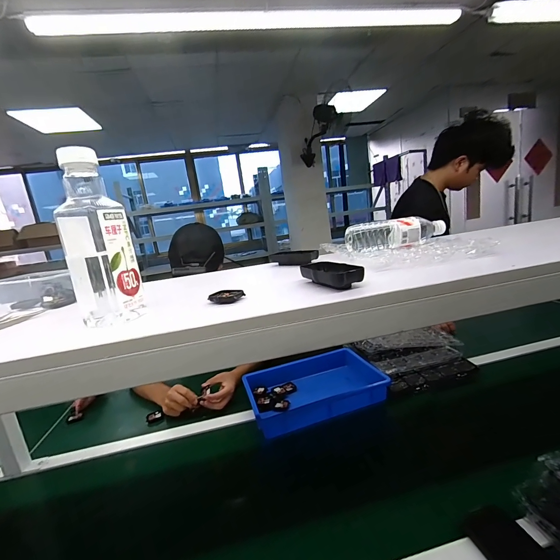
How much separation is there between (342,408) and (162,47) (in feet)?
7.563

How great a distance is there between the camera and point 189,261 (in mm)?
924

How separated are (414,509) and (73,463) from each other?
0.787m

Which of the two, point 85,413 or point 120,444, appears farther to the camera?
point 85,413

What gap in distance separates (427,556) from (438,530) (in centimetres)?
4.4

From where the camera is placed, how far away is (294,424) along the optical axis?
28.08 inches

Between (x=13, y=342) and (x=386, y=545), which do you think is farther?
(x=386, y=545)

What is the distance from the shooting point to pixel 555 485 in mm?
430

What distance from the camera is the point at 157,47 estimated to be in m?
1.877

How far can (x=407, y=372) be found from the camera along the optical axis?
0.861 m

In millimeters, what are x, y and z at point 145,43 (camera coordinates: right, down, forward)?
(-797, -1403, 1753)

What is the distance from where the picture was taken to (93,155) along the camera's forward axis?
1.199 feet

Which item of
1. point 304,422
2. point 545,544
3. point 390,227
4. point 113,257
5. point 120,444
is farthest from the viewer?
point 120,444

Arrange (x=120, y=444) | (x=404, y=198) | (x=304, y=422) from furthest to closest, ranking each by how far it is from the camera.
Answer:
(x=404, y=198) → (x=120, y=444) → (x=304, y=422)

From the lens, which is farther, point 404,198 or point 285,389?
point 404,198

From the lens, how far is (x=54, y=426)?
2.878ft

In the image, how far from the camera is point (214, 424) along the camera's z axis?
31.10 inches

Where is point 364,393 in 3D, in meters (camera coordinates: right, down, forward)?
(0.220, 0.295, 0.770)

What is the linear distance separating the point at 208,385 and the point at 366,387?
448 millimetres

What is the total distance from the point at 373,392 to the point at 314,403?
16.7 centimetres

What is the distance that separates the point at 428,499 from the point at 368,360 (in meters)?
0.428

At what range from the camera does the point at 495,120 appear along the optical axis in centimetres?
115.8

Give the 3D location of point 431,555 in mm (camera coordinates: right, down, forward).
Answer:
(232, 422, 452)
